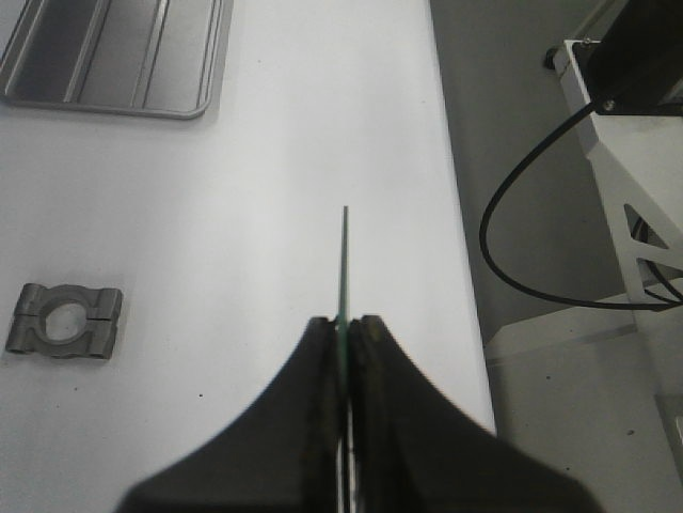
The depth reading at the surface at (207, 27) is 0.425 meters.
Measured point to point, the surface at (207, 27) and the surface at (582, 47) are 0.346 meters apart.
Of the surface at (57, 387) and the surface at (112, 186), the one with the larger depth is the surface at (112, 186).
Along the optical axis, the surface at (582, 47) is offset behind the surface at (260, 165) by 0.134 meters.
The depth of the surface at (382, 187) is 0.372 meters.
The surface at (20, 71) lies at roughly 0.379 meters from the camera.
